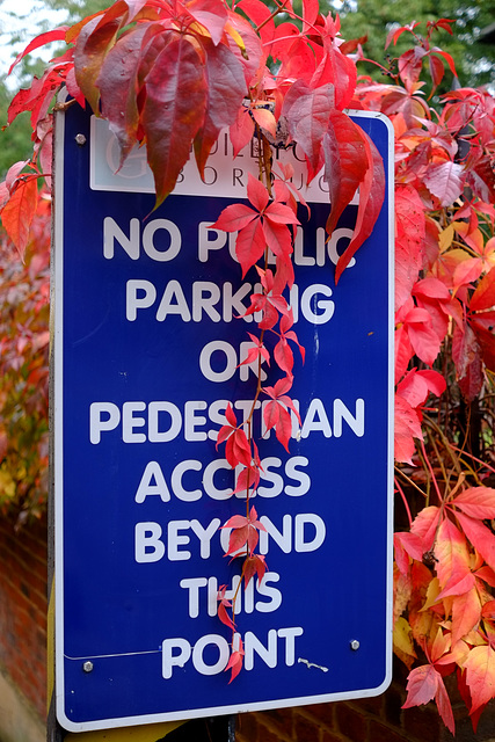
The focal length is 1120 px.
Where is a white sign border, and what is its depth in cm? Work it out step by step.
Pixel: (60, 472)
Opposite edges: (60, 96), (199, 713)
Size in pixels = sqrt((199 - 60)**2 + (713 - 96)**2) = 632 px
Real size ~ 53.9 cm
Depth = focal length * real size / size in pixels = 1120 * 53.9 / 632 = 95.5 cm
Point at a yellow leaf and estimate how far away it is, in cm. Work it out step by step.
Pixel: (403, 642)
Opposite edges: (400, 617), (409, 669)
Size in pixels = sqrt((409 - 400)**2 + (669 - 617)**2) = 53 px
Real size ~ 5.9 cm
Depth = focal length * real size / size in pixels = 1120 * 5.9 / 53 = 124.7 cm
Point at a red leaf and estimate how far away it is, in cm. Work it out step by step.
Pixel: (172, 110)
Opposite edges: (158, 205), (183, 36)
Size in pixels = sqrt((183 - 158)**2 + (205 - 36)**2) = 171 px
Real size ~ 13.1 cm
Depth = focal length * real size / size in pixels = 1120 * 13.1 / 171 = 85.8 cm
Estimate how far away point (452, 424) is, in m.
1.505
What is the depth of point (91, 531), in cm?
95.6
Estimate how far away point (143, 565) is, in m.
0.967
